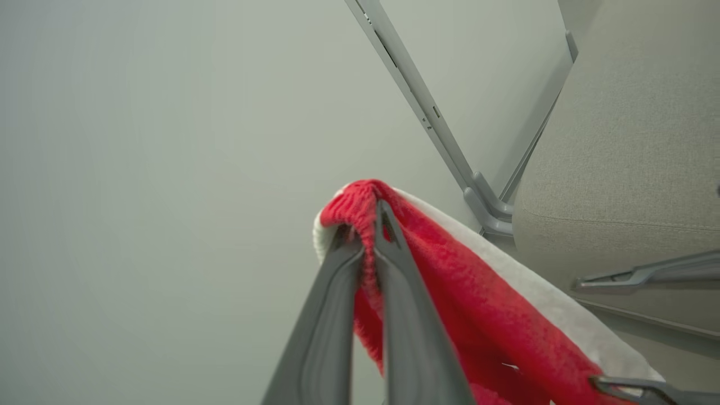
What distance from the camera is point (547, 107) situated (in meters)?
1.127

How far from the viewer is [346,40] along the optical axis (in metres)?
0.578

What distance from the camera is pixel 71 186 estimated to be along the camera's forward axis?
334 mm

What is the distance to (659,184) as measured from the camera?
392mm

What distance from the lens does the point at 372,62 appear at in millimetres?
624

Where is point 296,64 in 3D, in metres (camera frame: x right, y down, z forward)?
(-0.121, -0.242, 0.512)

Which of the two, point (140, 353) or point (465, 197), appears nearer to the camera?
point (140, 353)

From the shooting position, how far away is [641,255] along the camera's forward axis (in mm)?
397

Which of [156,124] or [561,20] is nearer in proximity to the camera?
[156,124]

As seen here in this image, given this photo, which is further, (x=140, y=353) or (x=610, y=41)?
(x=610, y=41)

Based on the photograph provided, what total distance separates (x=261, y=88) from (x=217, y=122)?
0.098m

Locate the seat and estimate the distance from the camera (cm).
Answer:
(629, 141), 46.3 cm

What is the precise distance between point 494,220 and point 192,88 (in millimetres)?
871

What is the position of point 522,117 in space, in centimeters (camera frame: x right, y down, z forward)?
(60.7, -28.1, 101.6)

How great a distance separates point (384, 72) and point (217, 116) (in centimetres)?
39.0

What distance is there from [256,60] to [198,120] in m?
0.144

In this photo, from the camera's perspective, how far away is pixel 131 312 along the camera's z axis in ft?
1.263

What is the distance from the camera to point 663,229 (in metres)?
0.372
